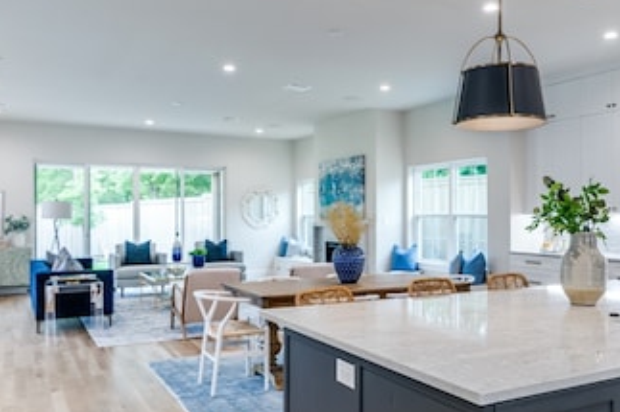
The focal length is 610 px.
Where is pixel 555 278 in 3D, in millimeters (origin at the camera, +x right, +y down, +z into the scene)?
(2580, 764, 6173)

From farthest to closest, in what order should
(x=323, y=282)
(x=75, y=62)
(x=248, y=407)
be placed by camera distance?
(x=75, y=62)
(x=323, y=282)
(x=248, y=407)

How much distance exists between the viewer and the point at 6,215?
10.8m

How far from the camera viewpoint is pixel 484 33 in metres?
5.08

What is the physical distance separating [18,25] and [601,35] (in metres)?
4.88

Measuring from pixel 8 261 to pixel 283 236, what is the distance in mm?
4906

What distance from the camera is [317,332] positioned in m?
2.23

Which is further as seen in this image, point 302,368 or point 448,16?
point 448,16

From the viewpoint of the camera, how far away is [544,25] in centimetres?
484

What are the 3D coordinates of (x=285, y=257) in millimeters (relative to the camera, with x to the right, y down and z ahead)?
(-439, 1002, 12036)

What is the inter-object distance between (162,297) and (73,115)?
10.6 feet

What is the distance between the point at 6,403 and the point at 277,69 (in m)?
3.91

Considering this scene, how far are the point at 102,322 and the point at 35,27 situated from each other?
3.74 metres

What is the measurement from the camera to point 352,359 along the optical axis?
2.07m

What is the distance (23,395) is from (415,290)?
2973mm

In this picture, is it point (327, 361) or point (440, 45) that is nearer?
point (327, 361)

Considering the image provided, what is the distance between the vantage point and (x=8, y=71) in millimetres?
7089

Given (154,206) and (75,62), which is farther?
(154,206)

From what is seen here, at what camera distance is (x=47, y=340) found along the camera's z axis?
6807 mm

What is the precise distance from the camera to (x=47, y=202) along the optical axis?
417 inches

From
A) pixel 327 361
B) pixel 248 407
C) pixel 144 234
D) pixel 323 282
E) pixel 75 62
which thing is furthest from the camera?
pixel 144 234

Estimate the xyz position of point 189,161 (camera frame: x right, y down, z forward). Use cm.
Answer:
(-225, -85, 1205)

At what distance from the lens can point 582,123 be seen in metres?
6.18
